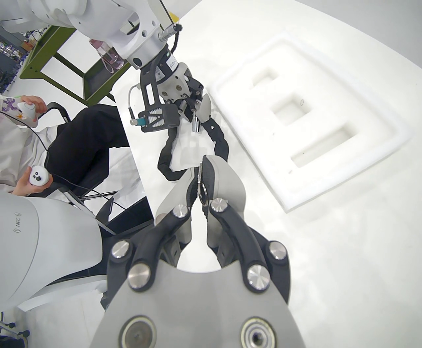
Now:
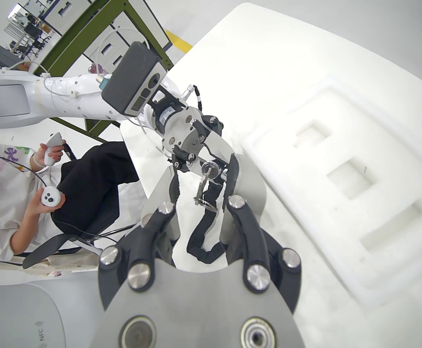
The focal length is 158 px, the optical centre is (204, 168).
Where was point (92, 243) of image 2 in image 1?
[82, 202]
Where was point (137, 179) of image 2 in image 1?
[126, 142]
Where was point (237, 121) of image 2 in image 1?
[209, 76]
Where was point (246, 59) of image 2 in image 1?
[224, 25]
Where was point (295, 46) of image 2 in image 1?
[266, 13]
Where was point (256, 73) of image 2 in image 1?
[230, 36]
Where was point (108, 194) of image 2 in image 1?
[99, 154]
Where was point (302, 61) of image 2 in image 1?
[269, 25]
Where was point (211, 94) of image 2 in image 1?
[191, 55]
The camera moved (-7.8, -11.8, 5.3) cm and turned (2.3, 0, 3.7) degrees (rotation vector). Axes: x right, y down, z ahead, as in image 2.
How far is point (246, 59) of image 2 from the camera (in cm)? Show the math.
Match in image 1: (224, 25)
Lens distortion: too large to triangulate
Depth by eye ≈ 40.4 cm
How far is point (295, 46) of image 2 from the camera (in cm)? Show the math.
Match in image 1: (266, 13)
Lens distortion: too large to triangulate
Depth by eye ≈ 35.0 cm
